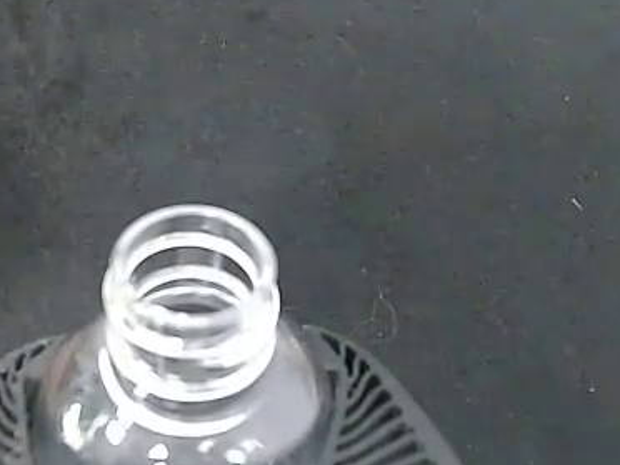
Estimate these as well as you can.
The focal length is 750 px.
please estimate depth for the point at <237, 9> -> ~10.1 inches.
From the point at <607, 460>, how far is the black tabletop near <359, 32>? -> ~5.8 inches.
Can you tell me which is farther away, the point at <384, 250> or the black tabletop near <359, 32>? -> The black tabletop near <359, 32>.
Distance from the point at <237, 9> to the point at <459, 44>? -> ~3.0 inches.
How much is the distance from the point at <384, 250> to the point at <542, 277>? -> ~1.8 inches.
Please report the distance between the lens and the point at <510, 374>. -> ~8.4 inches.
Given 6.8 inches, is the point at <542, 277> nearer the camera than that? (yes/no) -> No.
